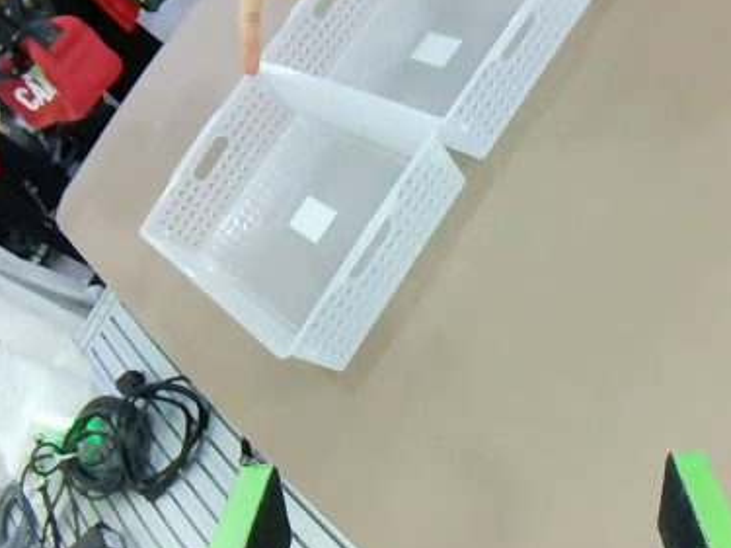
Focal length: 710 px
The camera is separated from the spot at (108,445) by 930 mm.
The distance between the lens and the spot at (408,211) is 548 mm.
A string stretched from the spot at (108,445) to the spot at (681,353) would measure 782 mm.
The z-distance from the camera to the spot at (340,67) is 761 mm.
